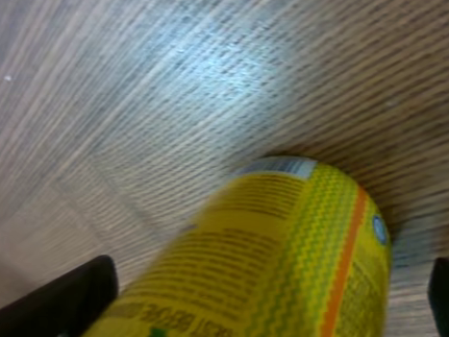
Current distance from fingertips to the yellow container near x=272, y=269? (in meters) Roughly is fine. 0.03 meters
